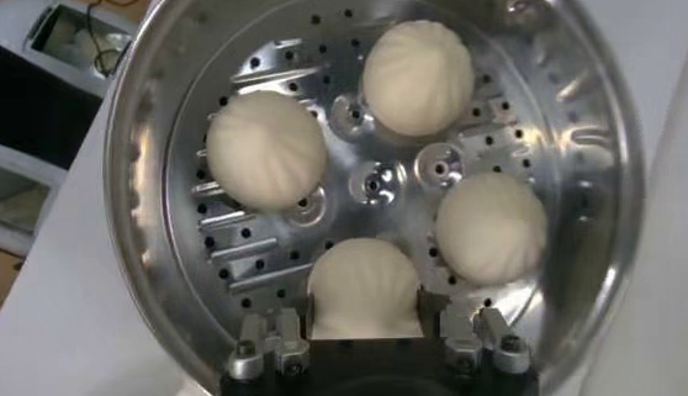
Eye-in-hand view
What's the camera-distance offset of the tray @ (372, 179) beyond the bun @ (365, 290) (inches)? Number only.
2.5
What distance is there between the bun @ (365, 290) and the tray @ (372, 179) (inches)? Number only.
3.6
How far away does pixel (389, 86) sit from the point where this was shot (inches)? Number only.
10.7
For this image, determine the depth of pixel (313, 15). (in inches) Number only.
11.8
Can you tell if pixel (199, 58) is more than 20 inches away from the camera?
No
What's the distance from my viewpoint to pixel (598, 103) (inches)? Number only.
9.6
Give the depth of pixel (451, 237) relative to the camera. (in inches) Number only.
10.5
